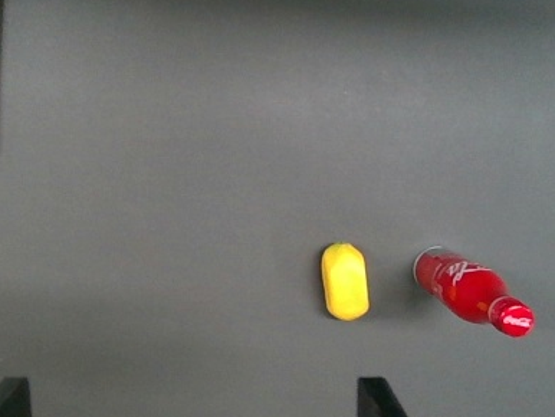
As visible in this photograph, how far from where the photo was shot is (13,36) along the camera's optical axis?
56.7 centimetres

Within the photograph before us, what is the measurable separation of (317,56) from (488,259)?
0.951 ft

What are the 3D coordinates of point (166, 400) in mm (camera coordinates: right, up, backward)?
(-127, -218, -622)

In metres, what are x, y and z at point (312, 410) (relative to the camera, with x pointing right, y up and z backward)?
(0.038, -0.228, -0.635)

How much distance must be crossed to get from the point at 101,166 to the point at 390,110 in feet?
1.043

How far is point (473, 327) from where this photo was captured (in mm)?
638

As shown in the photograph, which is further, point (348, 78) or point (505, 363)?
point (505, 363)

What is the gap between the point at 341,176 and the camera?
0.610 meters

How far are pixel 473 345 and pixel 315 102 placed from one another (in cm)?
32.2

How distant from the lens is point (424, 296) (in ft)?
2.069

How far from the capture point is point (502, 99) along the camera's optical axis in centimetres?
61.4

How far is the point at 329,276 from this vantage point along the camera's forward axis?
1.901 ft

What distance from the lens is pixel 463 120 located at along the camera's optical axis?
0.613m

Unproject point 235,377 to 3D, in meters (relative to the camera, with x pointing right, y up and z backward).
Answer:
(-0.049, -0.190, -0.625)

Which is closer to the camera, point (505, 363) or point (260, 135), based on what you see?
point (260, 135)

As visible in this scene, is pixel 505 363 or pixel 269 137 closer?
pixel 269 137

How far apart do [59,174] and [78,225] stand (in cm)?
5.9

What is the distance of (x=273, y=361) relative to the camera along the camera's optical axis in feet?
2.054

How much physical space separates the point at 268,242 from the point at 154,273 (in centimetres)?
13.0

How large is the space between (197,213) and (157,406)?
225mm

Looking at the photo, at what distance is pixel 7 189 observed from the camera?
1.917 feet
